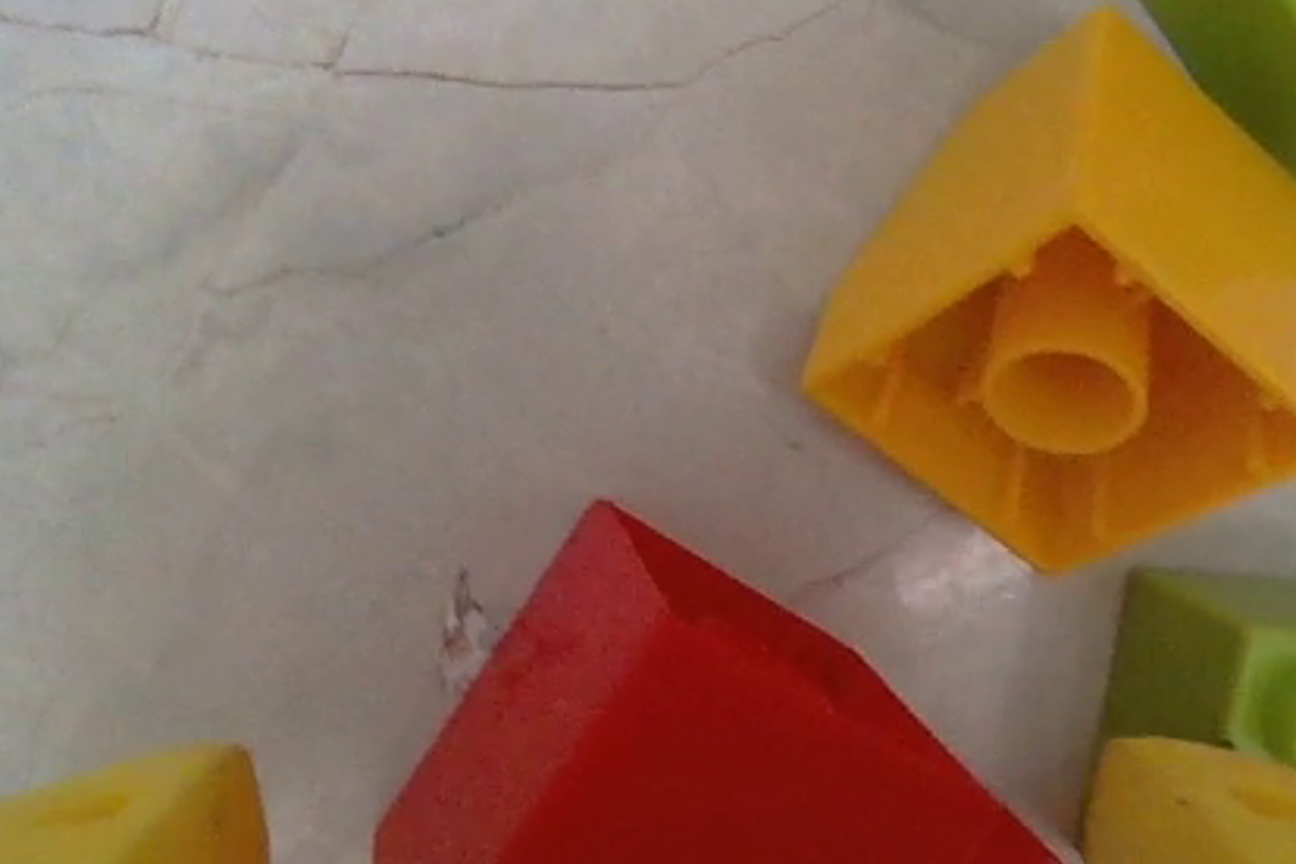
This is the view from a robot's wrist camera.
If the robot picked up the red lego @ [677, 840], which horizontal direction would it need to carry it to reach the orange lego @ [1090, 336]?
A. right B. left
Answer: A
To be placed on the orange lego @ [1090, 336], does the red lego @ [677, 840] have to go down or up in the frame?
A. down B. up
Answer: B
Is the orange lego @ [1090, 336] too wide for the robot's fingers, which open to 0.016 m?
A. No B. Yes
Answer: B
